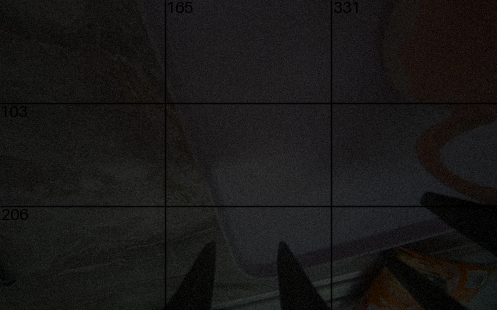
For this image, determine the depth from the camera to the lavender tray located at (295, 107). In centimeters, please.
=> 13.2 centimeters
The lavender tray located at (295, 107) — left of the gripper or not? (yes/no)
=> no
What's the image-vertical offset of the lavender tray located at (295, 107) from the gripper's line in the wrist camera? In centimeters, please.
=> 5.6 centimeters up
